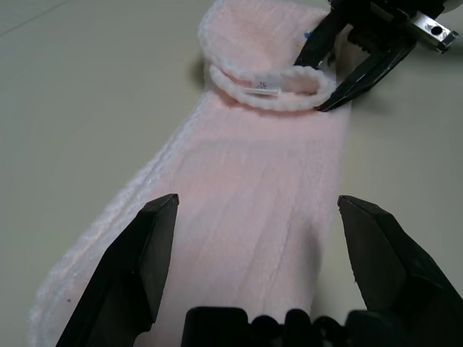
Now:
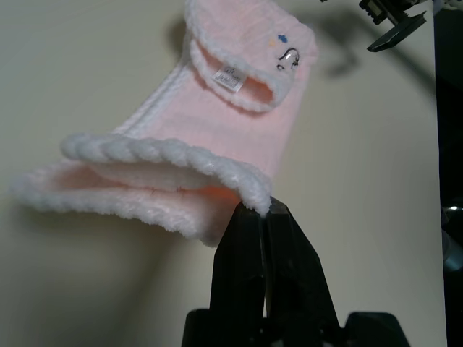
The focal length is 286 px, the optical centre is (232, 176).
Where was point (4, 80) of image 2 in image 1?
[49, 157]
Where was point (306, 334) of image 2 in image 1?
on the gripper
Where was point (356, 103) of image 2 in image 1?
[425, 86]
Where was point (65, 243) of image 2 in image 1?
hidden
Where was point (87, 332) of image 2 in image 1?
out of view
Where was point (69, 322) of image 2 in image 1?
out of view
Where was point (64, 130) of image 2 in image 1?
[100, 190]
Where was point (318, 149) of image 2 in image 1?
[392, 147]
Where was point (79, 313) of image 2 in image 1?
out of view
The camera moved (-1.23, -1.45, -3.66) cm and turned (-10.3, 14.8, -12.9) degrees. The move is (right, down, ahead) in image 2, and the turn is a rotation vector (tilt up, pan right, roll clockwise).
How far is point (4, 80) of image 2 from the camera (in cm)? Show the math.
Match in image 1: (49, 157)
Lens distortion: small
With the camera's turn undone = (49, 157) rotated by (10.3, -14.8, 12.9) degrees = (-73, 29)
Disparity in x = -73 - 4 = -77 px
Pixels from centre = -73 - 232 = -305 px
Depth = (focal length · move right - pixels from centre · move ahead) / disparity = (286 · (-1.23) - (-305) · (-3.66)) / (-77) = (-351.78 - 1116.3) / (-77) = -1468.08 / (-77) = 19.1 cm
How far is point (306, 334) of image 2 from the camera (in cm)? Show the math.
Match in image 1: it moves with the camera, so can't triangulate
Depth ≈ 5.7 cm
